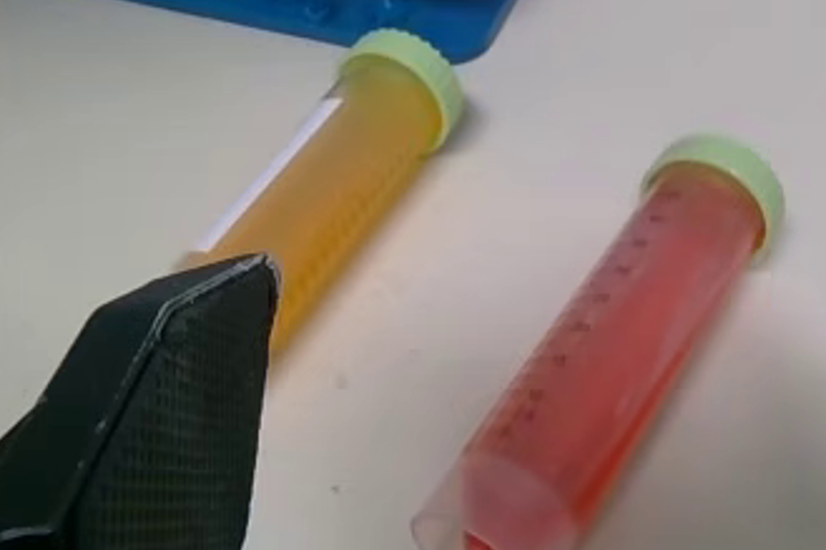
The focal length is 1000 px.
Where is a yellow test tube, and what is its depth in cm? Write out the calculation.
Position in the image: (392, 106)
Endpoints: (287, 147), (379, 220)
Size in pixels = sqrt((379 - 287)^2 + (220 - 147)^2) = 117 px
Real size: about 2.8 cm
Distance from the camera = focal length * real size / size in pixels = 1000 * 2.8 / 117 = 23.9 cm
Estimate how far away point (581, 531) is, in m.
0.184
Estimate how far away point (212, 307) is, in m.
0.085
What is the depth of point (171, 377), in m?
0.076
